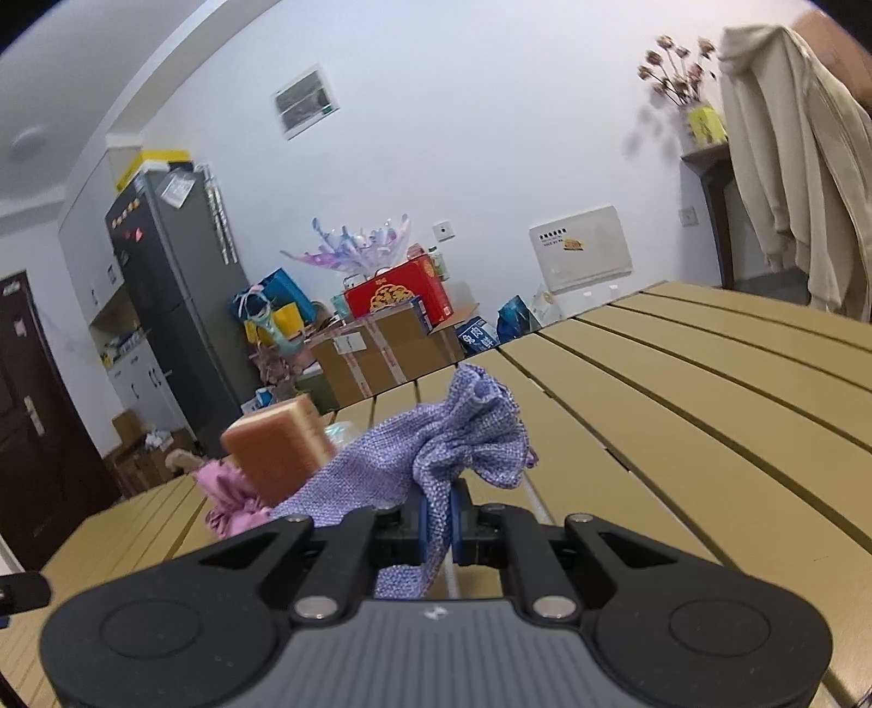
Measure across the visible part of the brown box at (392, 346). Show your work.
True size: about 62.0 cm
Edge pixels: (324, 373), (463, 319)
Size in pixels = sqrt((463 - 324)^2 + (373 - 319)^2) = 149 px
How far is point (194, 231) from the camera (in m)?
1.895
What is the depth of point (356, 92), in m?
1.649
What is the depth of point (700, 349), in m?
0.303
